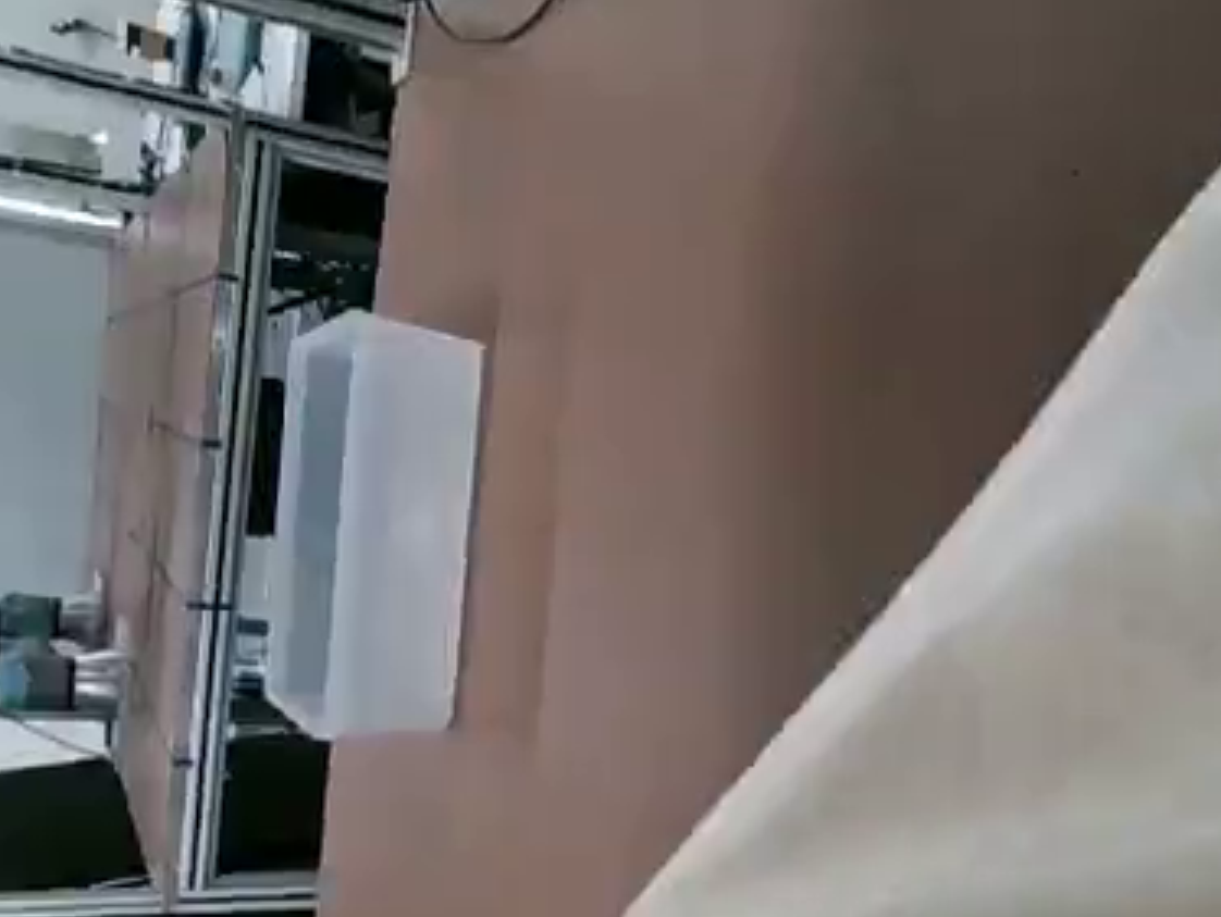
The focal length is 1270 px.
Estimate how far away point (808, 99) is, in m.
0.58
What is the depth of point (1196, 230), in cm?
19.2
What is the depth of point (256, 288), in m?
1.79
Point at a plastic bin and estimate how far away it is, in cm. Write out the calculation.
Position in the image: (383, 396)
Opposite edges: (355, 731), (389, 321)
Apparent span = √((389 − 355)² + (731 − 321)²) = 411 px
Physical span ≈ 29.9 cm
Depth = focal length × physical span / apparent span = 1270 × 29.9 / 411 = 92.4 cm
